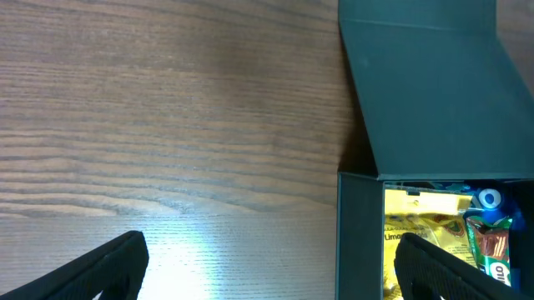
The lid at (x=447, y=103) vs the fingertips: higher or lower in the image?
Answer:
The lid at (x=447, y=103) is higher in the image.
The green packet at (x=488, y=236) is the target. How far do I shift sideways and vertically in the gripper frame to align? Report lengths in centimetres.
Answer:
Aligning the claw with the green packet at (x=488, y=236) in the gripper's frame takes 19.2 cm to the right and 9.8 cm down.
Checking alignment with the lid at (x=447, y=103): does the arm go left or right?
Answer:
right
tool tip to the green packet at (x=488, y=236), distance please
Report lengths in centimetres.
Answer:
24.0 cm in a straight line.
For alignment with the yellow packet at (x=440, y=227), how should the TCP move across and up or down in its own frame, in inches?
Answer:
The alignment correction needed for the yellow packet at (x=440, y=227) in the gripper's own frame is 6.1 in to the right and 3.9 in down.
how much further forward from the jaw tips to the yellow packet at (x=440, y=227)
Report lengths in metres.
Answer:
0.118 m ahead.
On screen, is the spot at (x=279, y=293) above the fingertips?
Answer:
No.
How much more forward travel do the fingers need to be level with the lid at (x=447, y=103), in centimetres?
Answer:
Around 18.1 cm forward.
